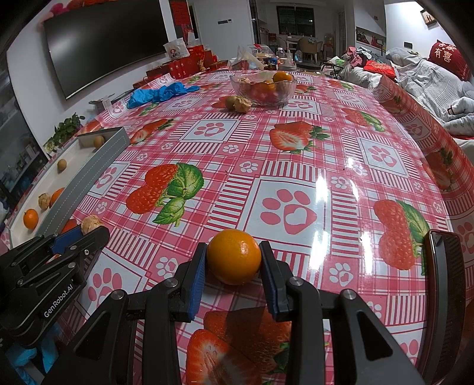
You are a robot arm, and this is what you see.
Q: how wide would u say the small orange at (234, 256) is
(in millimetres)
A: 33
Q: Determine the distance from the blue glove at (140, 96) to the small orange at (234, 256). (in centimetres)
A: 57.0
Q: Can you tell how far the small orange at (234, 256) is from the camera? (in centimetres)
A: 9.7
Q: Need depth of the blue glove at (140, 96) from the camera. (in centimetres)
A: 44.1
